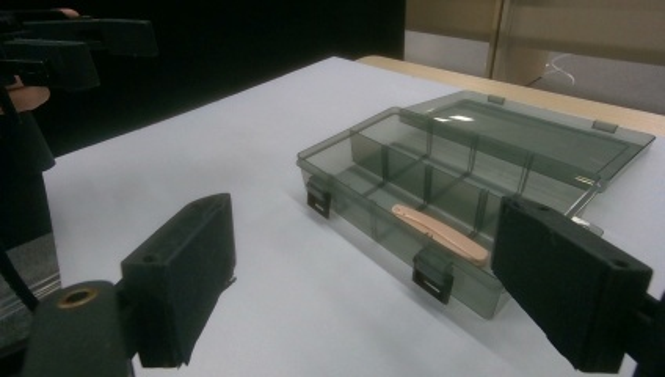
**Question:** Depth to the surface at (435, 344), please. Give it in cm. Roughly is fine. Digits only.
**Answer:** 20

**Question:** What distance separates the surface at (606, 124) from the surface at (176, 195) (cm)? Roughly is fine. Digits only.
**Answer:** 44

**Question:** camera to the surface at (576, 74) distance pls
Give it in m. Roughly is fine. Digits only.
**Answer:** 1.96

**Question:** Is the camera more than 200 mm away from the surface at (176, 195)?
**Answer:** yep

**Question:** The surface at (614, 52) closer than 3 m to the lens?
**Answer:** yep

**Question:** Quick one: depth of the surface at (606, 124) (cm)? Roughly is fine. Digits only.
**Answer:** 34

